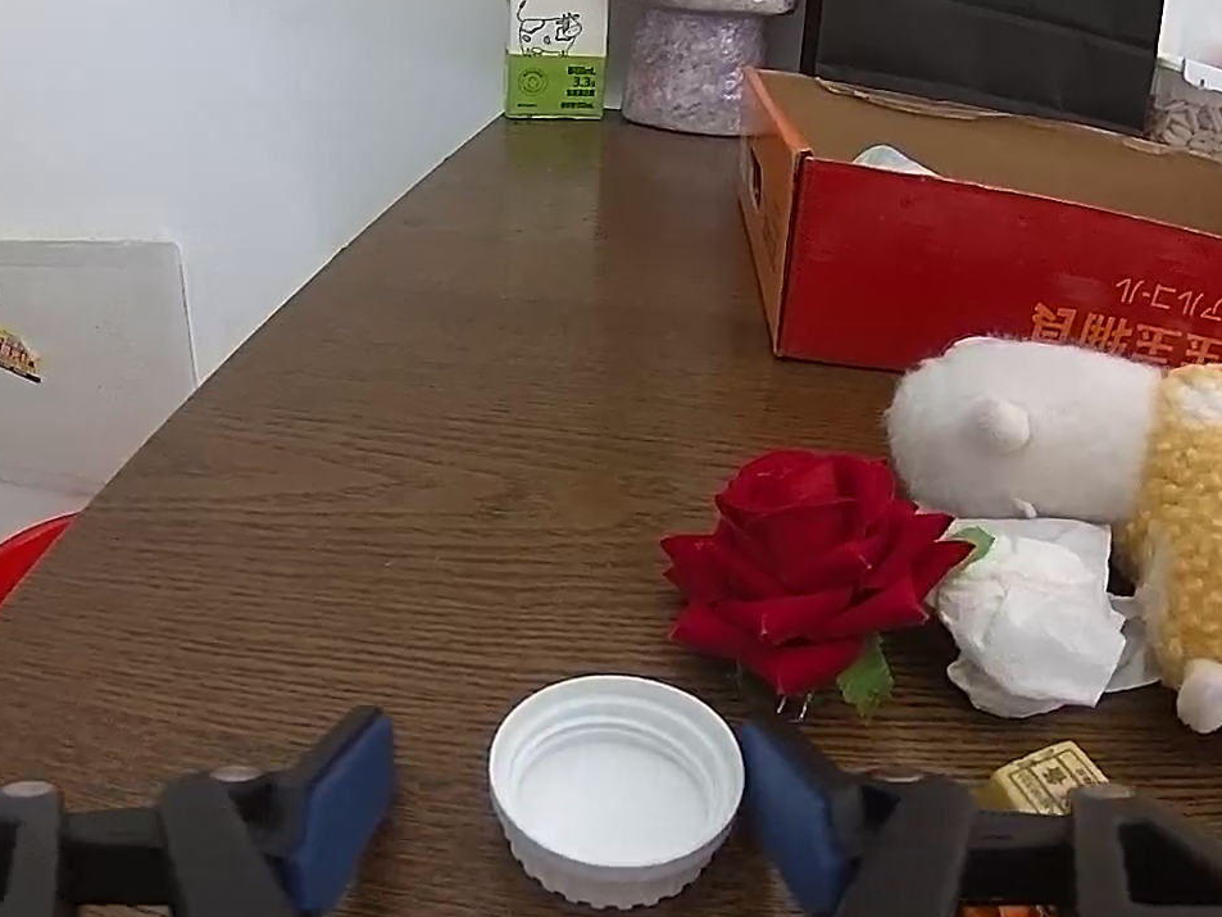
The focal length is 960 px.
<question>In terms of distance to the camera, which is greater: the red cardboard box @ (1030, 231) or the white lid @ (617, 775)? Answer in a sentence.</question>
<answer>Measured from the camera, the farther of the red cardboard box @ (1030, 231) and the white lid @ (617, 775) is the red cardboard box.</answer>
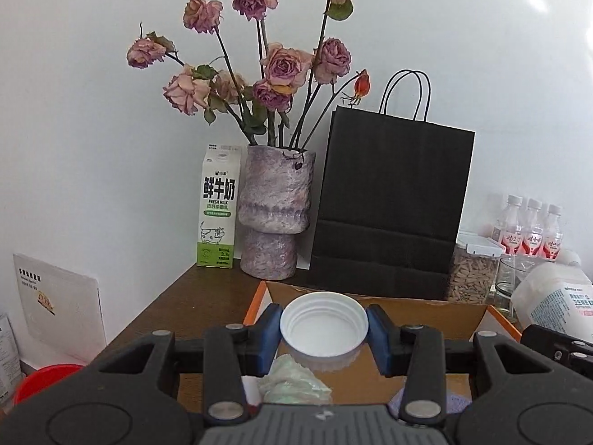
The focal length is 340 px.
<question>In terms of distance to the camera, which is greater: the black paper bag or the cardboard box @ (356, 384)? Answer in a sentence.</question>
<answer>Measured from the camera, the farther of the black paper bag and the cardboard box @ (356, 384) is the black paper bag.</answer>
